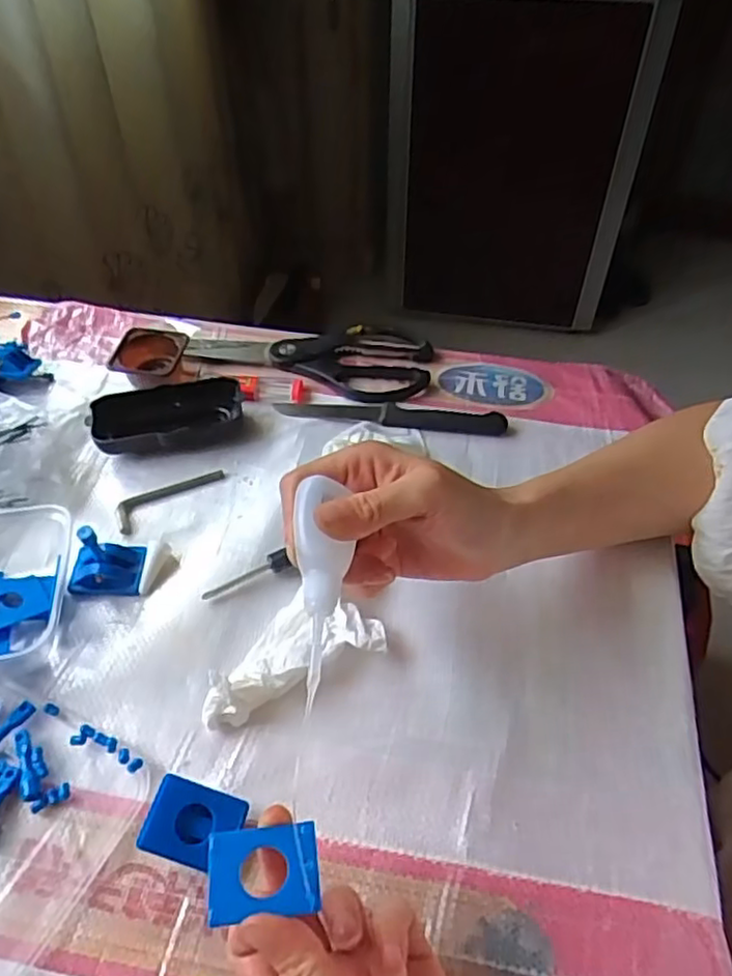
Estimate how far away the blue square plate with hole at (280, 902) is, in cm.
26.0
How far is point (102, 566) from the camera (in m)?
0.407
